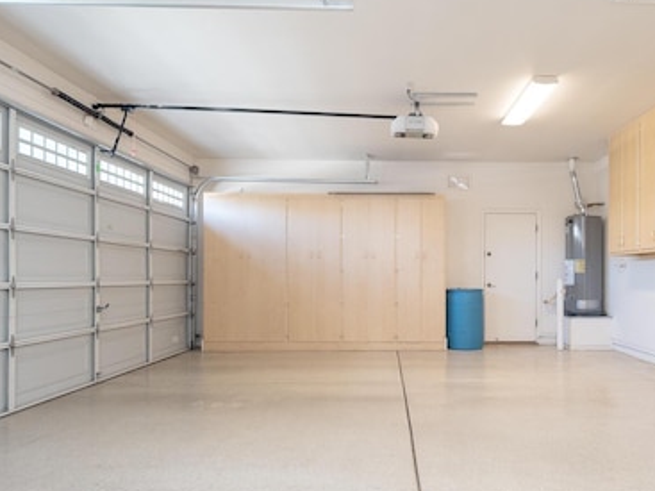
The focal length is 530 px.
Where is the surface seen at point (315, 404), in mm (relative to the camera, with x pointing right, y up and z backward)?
(-83, -1298, -4398)

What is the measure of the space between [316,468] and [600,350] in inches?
227

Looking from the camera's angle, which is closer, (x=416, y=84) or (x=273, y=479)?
(x=273, y=479)

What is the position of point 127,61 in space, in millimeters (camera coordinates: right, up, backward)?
(-1627, 1522, -4585)

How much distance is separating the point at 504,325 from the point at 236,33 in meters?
5.99

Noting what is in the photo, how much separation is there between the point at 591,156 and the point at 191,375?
615cm

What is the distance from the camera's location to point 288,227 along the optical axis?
780 centimetres

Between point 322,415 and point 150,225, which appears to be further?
point 150,225

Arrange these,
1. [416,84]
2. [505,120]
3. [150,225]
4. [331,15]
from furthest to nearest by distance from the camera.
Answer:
[150,225]
[505,120]
[416,84]
[331,15]

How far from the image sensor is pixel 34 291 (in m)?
4.62

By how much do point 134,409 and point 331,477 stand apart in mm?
2246

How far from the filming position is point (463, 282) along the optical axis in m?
8.10

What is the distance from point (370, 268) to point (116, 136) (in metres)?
3.67

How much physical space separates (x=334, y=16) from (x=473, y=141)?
12.3 feet

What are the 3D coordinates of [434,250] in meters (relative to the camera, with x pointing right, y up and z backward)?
(1.57, -0.08, -7.58)

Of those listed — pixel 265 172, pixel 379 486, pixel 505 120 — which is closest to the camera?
pixel 379 486

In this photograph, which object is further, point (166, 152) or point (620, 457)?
point (166, 152)

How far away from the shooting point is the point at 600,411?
3.94 m

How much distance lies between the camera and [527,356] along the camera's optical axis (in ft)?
22.1

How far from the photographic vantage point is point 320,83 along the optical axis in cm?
485

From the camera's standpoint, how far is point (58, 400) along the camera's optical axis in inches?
189

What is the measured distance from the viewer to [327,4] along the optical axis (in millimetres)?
2918

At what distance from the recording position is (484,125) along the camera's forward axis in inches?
238
